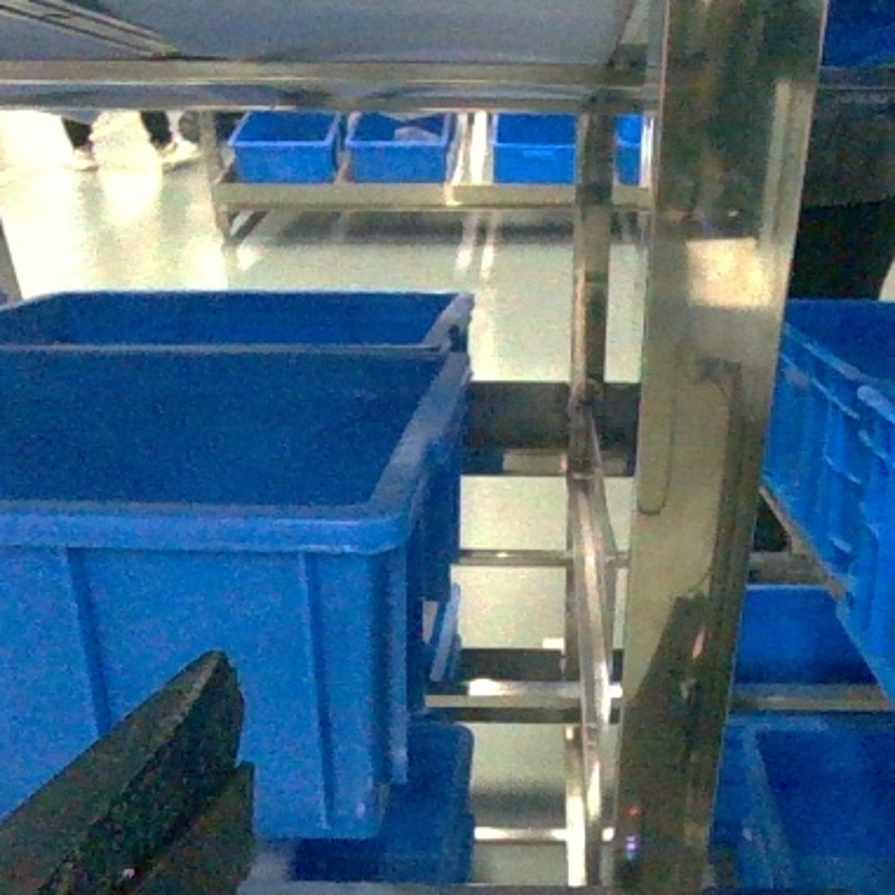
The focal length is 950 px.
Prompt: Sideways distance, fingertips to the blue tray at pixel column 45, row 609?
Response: Left 9.0 in

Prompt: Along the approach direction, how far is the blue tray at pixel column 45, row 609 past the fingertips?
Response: 9.8 in

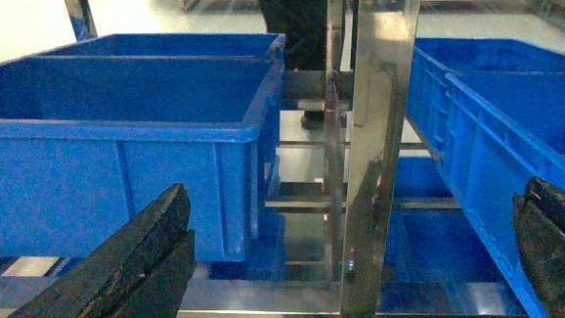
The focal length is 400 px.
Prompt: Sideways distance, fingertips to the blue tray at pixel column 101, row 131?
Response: Left 8.7 in

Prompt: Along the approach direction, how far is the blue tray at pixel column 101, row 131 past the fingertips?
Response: 9.6 in

